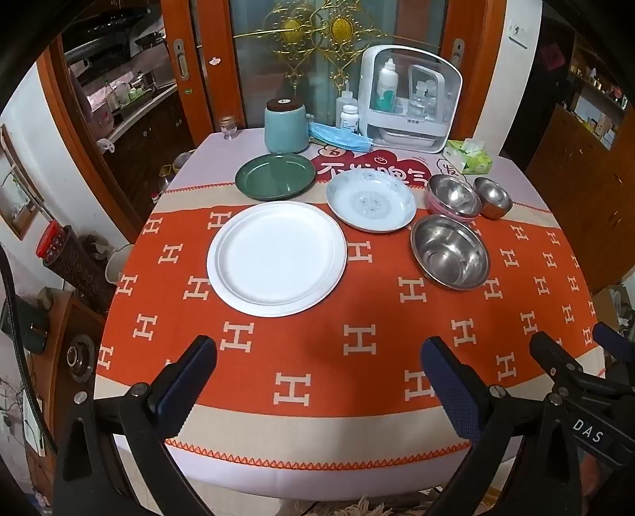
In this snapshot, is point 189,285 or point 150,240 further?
point 150,240

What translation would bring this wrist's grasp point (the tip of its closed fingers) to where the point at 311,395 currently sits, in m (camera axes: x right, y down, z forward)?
(-0.005, 0.130, 0.157)

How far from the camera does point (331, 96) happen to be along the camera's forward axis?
61.9 cm

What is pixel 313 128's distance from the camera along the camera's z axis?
1.887 feet

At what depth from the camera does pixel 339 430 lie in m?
0.262

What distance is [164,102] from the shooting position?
1188mm

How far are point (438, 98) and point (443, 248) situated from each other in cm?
40.9

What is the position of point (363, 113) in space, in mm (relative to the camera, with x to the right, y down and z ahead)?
(124, -407, 537)

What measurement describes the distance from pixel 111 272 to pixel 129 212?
1.316 feet

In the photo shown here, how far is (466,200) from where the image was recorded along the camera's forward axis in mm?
421

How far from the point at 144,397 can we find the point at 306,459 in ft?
0.885

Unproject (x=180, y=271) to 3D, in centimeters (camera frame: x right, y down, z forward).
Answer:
(-24.0, 0.4, 38.8)

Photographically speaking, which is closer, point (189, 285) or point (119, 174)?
point (189, 285)

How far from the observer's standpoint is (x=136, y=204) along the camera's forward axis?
3.773ft

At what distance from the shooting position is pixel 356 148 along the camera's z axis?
0.579 meters

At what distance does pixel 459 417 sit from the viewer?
0.066 metres

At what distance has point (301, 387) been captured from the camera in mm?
293

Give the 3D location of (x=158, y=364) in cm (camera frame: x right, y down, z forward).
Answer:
(-24.2, 14.6, 29.8)

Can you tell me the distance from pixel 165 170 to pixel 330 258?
5.098ft

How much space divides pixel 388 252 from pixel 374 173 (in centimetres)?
19.7

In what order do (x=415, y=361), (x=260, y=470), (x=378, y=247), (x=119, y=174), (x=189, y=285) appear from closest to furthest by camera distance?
(x=260, y=470) → (x=415, y=361) → (x=189, y=285) → (x=378, y=247) → (x=119, y=174)

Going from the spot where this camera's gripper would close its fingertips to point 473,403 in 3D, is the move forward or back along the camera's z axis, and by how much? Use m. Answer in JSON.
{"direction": "back", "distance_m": 0.070}

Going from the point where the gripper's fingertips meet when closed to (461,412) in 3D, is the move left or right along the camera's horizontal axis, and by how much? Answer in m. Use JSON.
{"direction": "right", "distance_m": 0.054}

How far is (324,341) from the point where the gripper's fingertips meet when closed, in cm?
20.8

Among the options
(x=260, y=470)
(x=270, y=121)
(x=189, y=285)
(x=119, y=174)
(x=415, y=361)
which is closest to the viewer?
(x=260, y=470)

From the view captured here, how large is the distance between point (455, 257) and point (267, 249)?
13.38 inches

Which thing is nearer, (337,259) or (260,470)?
(260,470)
